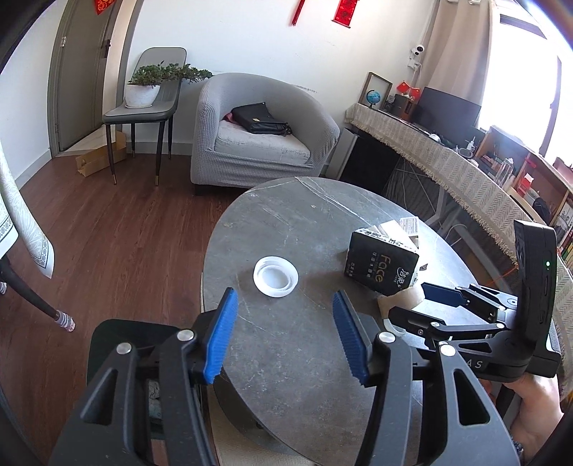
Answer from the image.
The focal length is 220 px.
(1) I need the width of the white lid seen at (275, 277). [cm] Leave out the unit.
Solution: 4.1
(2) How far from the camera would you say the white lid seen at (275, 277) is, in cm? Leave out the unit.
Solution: 19.9
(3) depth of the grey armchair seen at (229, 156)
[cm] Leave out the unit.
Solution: 95.0
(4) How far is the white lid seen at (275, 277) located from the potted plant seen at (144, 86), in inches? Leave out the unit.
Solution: 49.4
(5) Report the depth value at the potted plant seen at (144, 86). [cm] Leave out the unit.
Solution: 77.9
